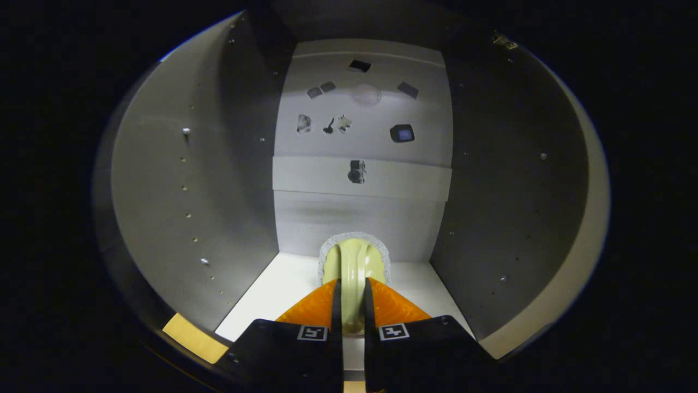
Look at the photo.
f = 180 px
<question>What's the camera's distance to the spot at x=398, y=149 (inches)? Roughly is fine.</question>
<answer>12 in</answer>
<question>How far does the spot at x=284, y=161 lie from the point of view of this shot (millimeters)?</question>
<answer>319 mm</answer>
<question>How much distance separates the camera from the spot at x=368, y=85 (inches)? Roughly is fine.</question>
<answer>11 in</answer>
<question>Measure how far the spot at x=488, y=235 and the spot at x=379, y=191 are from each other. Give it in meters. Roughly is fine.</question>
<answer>0.21 m</answer>
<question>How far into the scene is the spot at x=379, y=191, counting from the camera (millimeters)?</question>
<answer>331 mm</answer>
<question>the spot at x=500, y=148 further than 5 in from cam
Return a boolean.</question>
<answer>True</answer>
